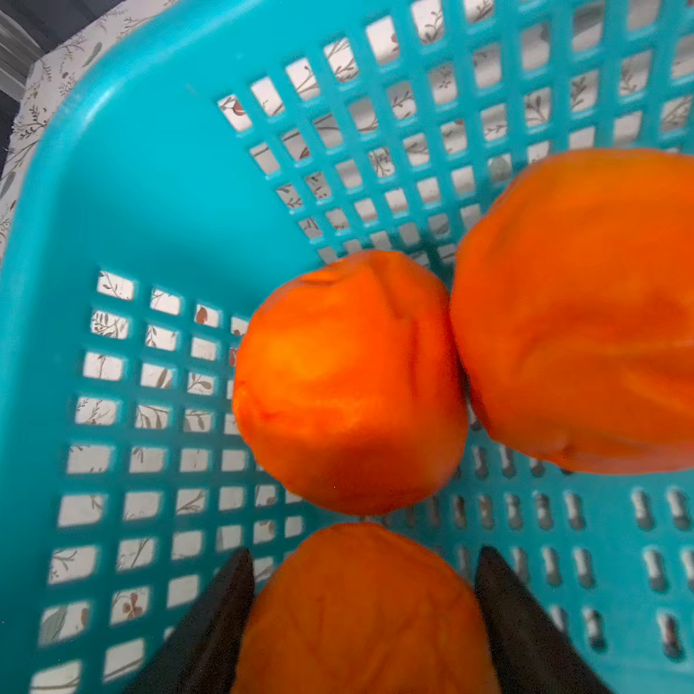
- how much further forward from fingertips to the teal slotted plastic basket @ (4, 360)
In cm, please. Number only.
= 0.9
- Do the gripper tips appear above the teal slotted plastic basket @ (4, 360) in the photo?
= no
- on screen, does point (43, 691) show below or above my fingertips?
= below
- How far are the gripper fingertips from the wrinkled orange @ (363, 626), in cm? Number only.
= 2.7
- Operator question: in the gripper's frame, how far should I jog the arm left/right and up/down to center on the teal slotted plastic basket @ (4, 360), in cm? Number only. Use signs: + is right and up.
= (-7.5, 4.9)
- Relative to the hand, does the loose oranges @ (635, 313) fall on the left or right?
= right
